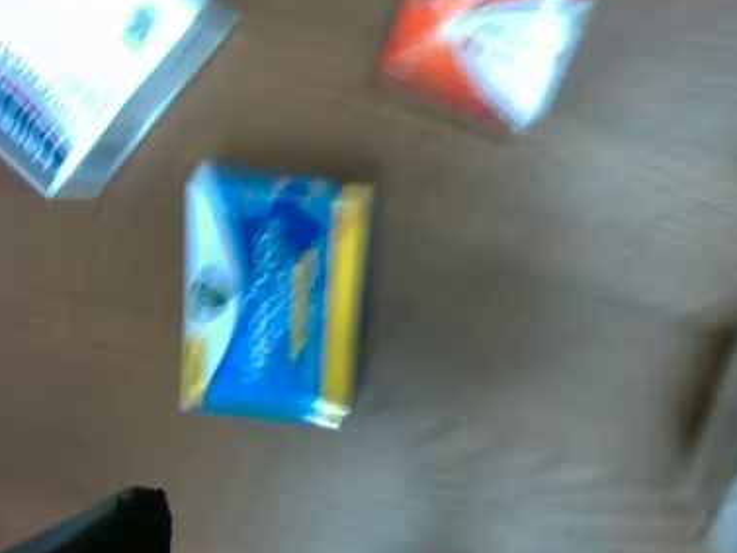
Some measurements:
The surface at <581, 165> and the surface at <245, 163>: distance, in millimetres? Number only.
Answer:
165
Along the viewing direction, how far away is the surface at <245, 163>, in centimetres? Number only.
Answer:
33.0
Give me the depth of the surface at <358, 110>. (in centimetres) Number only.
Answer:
31.5
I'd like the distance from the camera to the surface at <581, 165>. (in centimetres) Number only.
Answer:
29.7
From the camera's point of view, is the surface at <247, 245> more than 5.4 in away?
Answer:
Yep.
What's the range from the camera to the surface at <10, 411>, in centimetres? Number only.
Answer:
37.8
